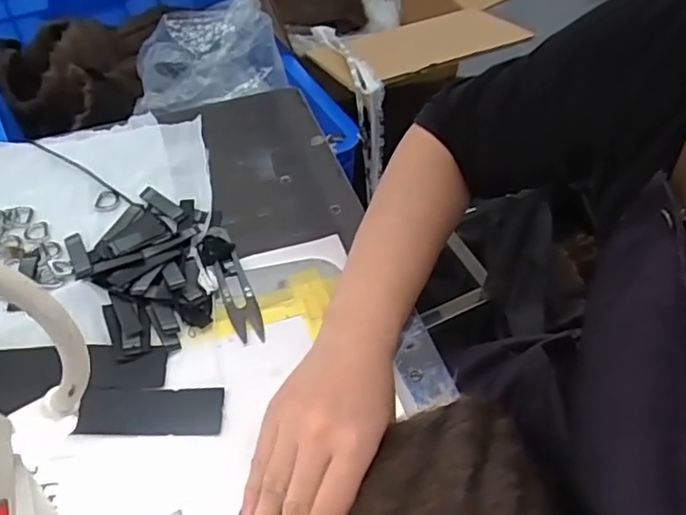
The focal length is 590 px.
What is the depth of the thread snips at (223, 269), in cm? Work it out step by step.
Endpoints: (215, 226), (261, 341)
True size ≈ 9.2 cm
Size in pixels = √((261 − 215)² + (341 − 226)²) = 124 px
Distance = focal length × true size ÷ size in pixels = 590 × 9.2 ÷ 124 = 43.8 cm
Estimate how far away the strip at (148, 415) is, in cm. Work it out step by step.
Endpoints: (79, 411), (222, 411)
True size ≈ 9.2 cm
Size in pixels = 222 − 79 = 143 px
Distance = focal length × true size ÷ size in pixels = 590 × 9.2 ÷ 143 = 38.0 cm
